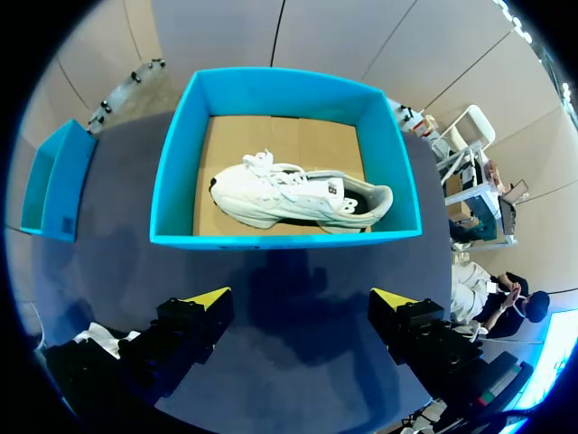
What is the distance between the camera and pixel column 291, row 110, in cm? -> around 37.1 cm
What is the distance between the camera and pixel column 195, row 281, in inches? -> around 11.6 in
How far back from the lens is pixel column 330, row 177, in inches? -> around 10.9 in
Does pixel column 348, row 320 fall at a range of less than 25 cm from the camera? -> no
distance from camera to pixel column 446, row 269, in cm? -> around 43.0 cm
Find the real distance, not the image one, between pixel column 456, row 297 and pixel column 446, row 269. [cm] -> around 68.5 cm
